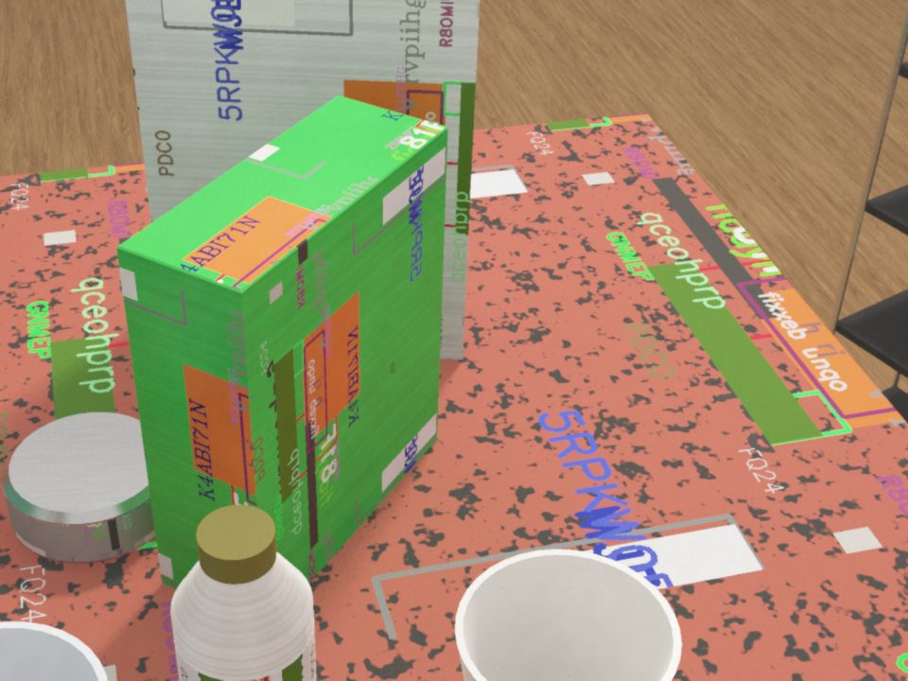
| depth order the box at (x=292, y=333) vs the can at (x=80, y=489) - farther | can |
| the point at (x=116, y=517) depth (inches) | 26.0 |
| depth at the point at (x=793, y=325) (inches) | 34.1 |
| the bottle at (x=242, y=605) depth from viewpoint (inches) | 20.2 |
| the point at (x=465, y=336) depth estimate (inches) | 33.2 |
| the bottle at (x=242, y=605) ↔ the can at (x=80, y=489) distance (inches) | 7.5 |
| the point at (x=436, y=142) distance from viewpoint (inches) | 25.2 |
